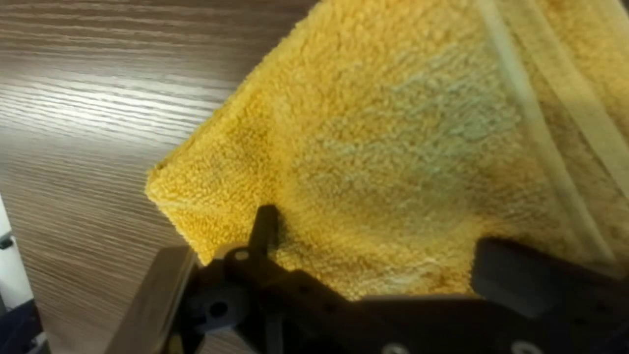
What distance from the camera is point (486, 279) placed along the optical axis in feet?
0.42

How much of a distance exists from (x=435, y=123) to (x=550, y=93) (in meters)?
0.03

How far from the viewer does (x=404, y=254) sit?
14.1cm

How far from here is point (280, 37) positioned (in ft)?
0.46

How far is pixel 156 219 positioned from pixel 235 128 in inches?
3.71

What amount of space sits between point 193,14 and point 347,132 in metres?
0.08

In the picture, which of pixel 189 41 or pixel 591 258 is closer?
pixel 591 258

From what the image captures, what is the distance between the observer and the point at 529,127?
0.373 feet

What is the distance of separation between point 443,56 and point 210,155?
96 mm

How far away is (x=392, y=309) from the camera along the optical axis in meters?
0.09

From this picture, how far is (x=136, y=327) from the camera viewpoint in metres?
0.08

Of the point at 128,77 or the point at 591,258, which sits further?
the point at 128,77

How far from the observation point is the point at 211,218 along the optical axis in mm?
161

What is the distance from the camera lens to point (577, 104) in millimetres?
108

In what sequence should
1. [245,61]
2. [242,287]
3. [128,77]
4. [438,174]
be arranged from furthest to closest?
[128,77]
[245,61]
[438,174]
[242,287]

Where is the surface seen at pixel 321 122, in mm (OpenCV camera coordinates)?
(3, -20, 132)

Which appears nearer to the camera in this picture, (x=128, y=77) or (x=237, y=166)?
(x=237, y=166)

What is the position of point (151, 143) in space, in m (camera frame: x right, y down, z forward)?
(-0.084, -0.018, 0.186)

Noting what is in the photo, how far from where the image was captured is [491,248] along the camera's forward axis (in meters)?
0.12

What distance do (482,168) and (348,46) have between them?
2.42 inches

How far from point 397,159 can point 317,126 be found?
31 mm

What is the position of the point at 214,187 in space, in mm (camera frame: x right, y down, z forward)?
(-43, 4, 155)

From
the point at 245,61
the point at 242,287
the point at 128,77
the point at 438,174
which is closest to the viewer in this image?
the point at 242,287
